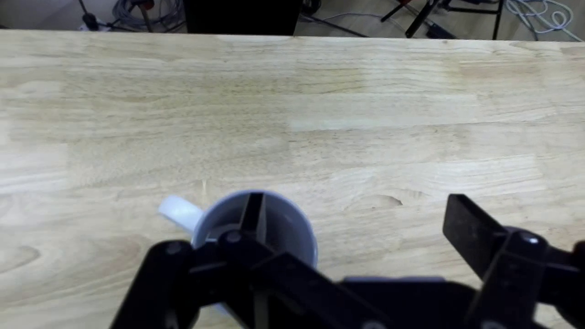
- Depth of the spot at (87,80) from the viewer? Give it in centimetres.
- 36.4 centimetres
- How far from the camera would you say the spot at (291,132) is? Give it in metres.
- 0.396 metres
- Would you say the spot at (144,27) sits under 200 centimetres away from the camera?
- yes
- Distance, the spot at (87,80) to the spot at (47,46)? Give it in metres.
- 0.060 metres
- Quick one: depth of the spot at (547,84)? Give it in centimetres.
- 51.3 centimetres
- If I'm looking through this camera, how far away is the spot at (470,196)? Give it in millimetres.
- 419 millimetres
